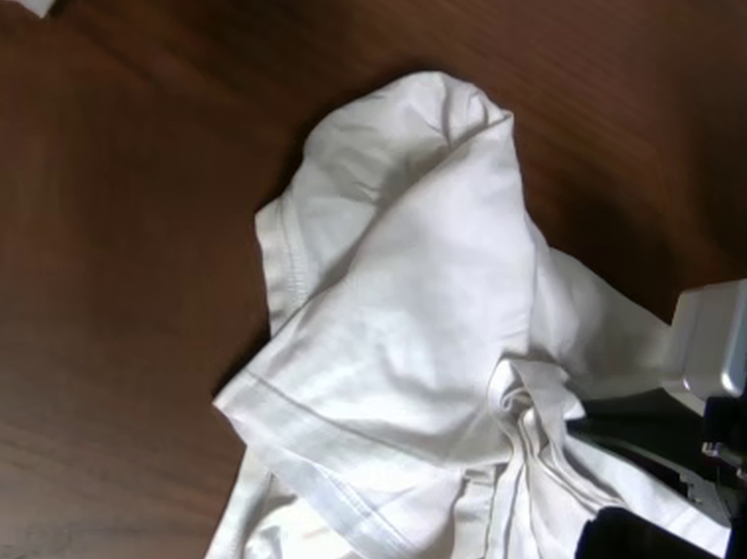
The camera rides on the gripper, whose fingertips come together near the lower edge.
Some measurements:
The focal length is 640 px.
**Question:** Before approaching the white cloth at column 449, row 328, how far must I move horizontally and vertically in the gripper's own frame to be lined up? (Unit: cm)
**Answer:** 8.2 centimetres to the right / 7.2 centimetres down.

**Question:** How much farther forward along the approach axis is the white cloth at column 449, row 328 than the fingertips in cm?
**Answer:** 21.1 centimetres.

